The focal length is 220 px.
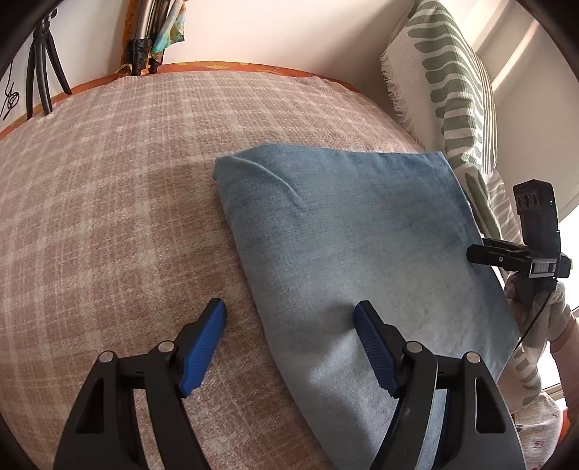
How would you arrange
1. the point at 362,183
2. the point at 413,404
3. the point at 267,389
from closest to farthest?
the point at 413,404 < the point at 267,389 < the point at 362,183

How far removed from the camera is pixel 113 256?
10.9 centimetres

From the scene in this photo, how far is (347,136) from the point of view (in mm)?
271

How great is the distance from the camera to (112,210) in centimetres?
12.2

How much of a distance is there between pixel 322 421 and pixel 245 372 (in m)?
0.051

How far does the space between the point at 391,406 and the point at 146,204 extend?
207mm

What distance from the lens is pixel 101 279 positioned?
100 mm

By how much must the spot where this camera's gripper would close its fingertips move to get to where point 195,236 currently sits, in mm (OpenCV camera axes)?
(-60, -40, 5)

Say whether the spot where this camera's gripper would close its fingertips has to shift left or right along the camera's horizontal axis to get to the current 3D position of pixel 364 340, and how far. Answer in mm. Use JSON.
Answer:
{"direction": "right", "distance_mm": 37}

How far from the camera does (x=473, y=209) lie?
0.349 metres

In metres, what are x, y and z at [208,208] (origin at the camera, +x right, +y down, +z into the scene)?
(-0.056, -0.026, 0.149)

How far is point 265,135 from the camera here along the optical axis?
212 mm

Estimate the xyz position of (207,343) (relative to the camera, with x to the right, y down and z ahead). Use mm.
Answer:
(-36, 44, 86)

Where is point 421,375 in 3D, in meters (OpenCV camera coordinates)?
(0.045, 0.043, 0.055)

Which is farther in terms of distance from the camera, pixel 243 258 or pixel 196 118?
pixel 196 118

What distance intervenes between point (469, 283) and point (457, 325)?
50mm

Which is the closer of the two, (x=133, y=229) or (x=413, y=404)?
(x=413, y=404)

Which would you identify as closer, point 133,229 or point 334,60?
point 133,229

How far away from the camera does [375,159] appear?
0.164m

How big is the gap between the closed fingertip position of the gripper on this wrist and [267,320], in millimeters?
23

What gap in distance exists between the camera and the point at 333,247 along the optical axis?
4.82 inches

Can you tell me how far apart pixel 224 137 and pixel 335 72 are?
0.471m

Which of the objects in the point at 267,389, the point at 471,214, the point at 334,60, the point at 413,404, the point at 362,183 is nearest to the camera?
the point at 413,404

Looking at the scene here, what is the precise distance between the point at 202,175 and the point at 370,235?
0.133 m

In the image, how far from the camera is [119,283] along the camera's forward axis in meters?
0.104

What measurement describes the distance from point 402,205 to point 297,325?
0.122 metres

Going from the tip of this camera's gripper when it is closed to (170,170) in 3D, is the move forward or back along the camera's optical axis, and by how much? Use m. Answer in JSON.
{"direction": "forward", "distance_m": 0.024}
